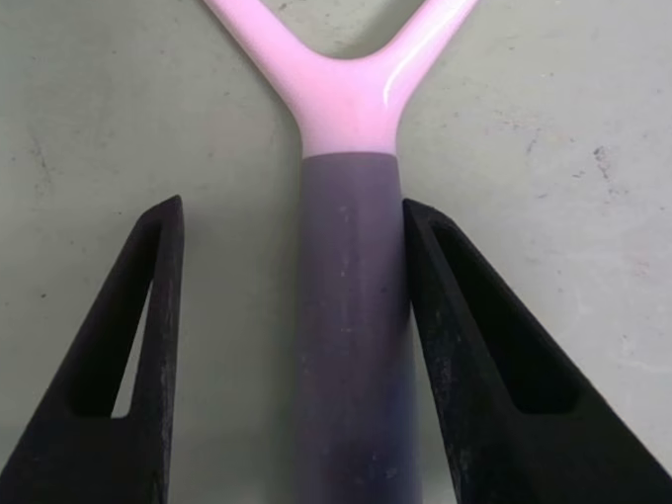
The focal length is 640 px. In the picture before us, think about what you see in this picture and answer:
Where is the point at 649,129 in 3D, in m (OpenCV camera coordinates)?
(0.053, -0.021, 0.118)

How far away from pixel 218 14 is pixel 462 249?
0.06 m

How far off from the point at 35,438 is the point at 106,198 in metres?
0.05

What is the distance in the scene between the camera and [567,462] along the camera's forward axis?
0.274 ft

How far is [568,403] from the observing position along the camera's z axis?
9.4cm

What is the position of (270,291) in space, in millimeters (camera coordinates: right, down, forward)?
(-12, 7, 116)

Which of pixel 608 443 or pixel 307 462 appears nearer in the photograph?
pixel 608 443

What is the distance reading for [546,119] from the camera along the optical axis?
11.7 centimetres

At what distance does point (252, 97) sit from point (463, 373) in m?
0.06

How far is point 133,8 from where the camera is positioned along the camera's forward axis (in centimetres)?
10.9

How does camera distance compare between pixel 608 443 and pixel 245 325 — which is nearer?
pixel 608 443

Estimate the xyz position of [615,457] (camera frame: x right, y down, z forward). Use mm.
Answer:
(34, 25, 85)

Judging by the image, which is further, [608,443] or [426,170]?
[426,170]

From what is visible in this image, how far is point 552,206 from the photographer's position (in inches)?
4.66

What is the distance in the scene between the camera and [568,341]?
121mm

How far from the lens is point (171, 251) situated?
0.364 ft

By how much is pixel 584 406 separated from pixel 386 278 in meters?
0.04

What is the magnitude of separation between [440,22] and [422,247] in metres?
0.04

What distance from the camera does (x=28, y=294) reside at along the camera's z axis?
0.11 m

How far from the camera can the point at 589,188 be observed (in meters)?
0.12
